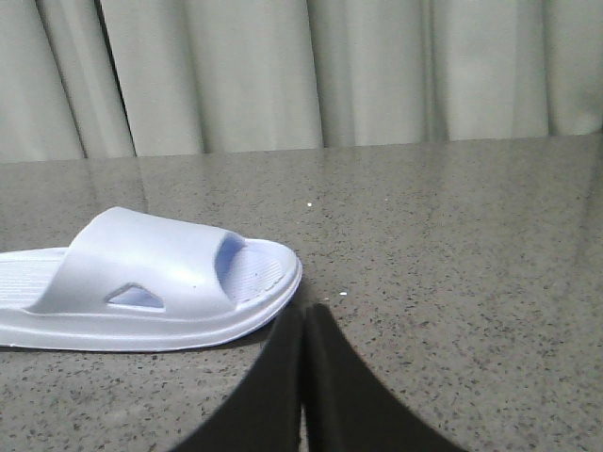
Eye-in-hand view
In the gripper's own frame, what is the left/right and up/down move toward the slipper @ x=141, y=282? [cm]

left 8.6 centimeters, down 4.9 centimeters

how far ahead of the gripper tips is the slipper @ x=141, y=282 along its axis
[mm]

121 millimeters

